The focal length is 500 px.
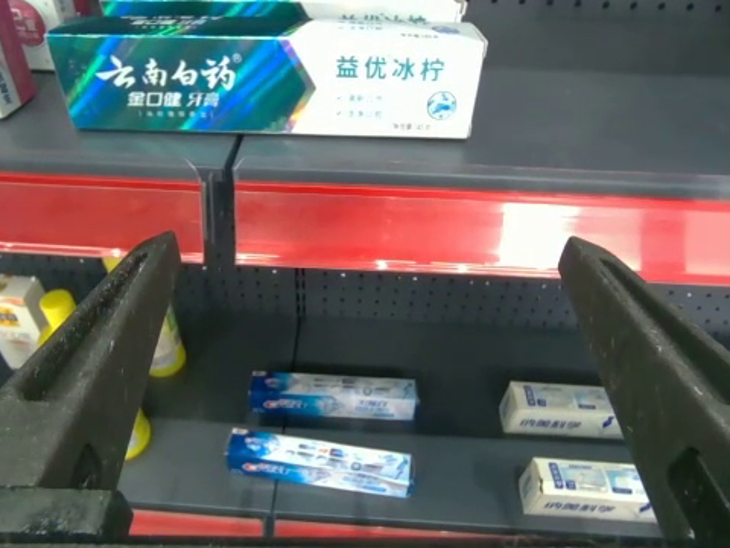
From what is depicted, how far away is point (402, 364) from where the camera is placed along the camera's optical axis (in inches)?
26.51

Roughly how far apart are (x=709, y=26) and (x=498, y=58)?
0.242m

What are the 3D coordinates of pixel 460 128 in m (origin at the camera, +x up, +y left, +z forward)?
(0.075, -0.049, 0.261)

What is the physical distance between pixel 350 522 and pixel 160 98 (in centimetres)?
45.2

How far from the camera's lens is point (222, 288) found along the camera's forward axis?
71.1 cm

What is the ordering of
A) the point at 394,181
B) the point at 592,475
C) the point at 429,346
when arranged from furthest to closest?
the point at 429,346 > the point at 592,475 > the point at 394,181

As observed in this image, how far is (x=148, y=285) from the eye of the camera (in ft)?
0.345

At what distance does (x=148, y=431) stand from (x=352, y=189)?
44.6 centimetres

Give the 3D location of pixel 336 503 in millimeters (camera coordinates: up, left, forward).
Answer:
(-248, 30, 528)

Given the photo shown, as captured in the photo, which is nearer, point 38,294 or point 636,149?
point 636,149

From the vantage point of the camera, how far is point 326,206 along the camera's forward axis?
23.8 centimetres

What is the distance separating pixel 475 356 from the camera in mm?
695

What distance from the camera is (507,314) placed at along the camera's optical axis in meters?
0.749

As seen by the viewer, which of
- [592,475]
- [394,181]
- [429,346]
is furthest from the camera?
[429,346]

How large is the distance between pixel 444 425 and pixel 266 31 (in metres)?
0.503

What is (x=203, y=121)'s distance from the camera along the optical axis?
0.262 meters

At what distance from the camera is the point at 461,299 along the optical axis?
2.387ft

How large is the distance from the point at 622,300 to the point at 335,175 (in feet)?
0.514

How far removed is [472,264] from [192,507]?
42.7 cm

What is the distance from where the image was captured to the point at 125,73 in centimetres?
25.0

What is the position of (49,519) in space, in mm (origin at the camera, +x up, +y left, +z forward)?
(-31, 39, 58)

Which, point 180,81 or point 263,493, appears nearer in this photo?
point 180,81

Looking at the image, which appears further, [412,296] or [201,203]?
[412,296]
